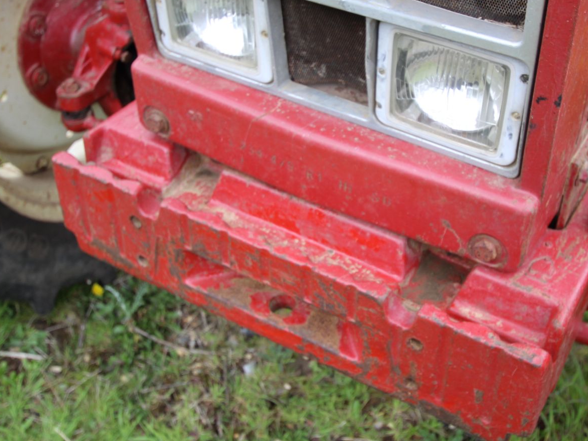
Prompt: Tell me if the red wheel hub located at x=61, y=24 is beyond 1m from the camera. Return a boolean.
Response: true

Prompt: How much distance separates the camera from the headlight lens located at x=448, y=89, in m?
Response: 1.32m

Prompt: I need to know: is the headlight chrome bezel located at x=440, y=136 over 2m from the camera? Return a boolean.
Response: false

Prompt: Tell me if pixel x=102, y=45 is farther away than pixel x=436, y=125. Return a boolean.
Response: true

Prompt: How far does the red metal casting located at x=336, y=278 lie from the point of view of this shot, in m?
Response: 1.41m

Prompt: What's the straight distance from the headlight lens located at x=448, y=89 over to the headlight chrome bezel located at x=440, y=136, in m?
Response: 0.06m

